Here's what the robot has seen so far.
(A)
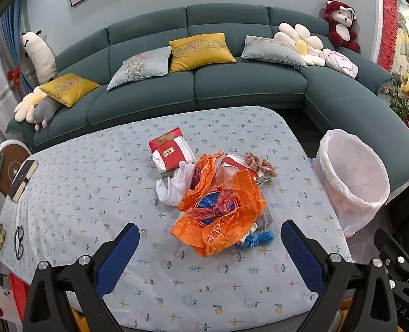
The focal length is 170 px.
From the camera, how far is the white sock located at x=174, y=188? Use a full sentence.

The z-distance from the camera to the white sock located at x=174, y=188 is 33.2 cm.

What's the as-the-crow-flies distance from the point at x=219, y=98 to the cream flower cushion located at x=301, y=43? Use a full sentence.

The Euclidean distance from the point at x=219, y=98 to the cream flower cushion located at x=301, y=43 measures 101.8 cm.

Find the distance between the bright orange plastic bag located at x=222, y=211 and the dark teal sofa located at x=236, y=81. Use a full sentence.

The straight-line distance between the bright orange plastic bag located at x=222, y=211 and the dark teal sofa located at x=236, y=81 is 81.7 cm.

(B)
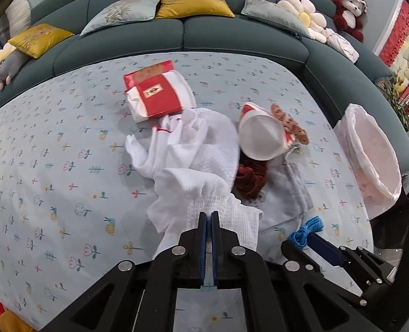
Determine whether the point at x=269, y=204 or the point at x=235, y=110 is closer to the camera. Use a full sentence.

When the point at x=269, y=204 and the point at x=235, y=110 are compared by distance to the camera, the closer is the point at x=269, y=204.

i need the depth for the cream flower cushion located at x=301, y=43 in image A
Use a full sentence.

Relative to the camera, the cream flower cushion located at x=301, y=43 in image A sits at a depth of 103.7 cm.

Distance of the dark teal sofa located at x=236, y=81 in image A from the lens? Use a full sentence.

In camera coordinates, the dark teal sofa located at x=236, y=81 in image A has a depth of 86.6 cm.

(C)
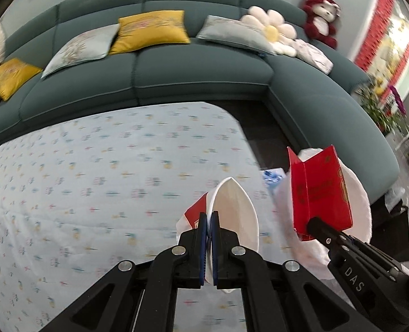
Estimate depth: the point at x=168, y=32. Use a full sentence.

The point at x=168, y=32 appears at a camera distance of 69.1 cm.

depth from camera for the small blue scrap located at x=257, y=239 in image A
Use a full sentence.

The distance from the camera to the small blue scrap located at x=257, y=239 in image A is 26.4 cm.

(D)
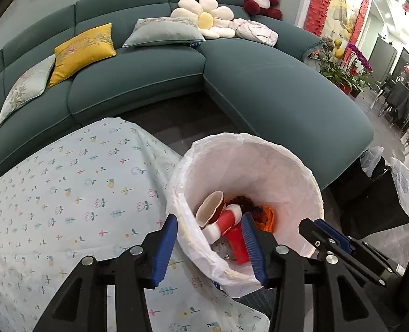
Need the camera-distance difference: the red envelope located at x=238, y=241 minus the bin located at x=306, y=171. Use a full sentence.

The depth gap between the bin located at x=306, y=171 and the farther red envelope located at x=238, y=241 is 8.2 cm.

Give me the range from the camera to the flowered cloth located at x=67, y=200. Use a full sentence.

From where the picture was taken, the flowered cloth located at x=67, y=200 is about 23.8 cm away.

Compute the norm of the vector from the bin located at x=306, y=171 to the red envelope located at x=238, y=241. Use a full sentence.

The estimated distance from the red envelope located at x=238, y=241 to the bin located at x=306, y=171 is 21.0 cm.

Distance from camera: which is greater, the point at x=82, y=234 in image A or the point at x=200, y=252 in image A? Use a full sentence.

Seen from the camera, of the point at x=82, y=234 in image A and the point at x=200, y=252 in image A the further one is the point at x=82, y=234 in image A.

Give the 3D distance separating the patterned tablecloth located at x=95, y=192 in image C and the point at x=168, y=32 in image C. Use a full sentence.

The straight-line distance between the patterned tablecloth located at x=95, y=192 in image C and the point at x=168, y=32 in image C is 85.9 cm.

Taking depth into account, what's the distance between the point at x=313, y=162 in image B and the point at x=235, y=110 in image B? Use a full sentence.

The estimated distance from the point at x=235, y=110 in image B to the point at x=313, y=162 in image B is 14.9 cm.

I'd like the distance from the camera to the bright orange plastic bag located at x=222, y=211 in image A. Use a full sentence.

The bright orange plastic bag located at x=222, y=211 in image A is at a depth of 26.5 cm.

